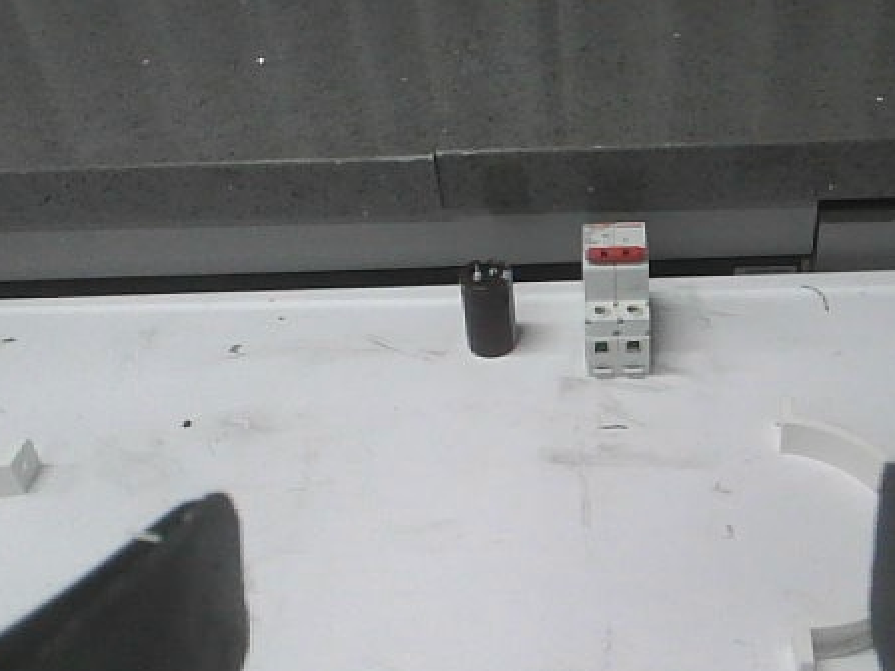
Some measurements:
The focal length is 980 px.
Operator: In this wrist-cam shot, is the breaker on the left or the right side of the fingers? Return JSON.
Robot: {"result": "right"}
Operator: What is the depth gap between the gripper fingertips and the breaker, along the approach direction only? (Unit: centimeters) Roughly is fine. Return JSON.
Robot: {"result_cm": 39}
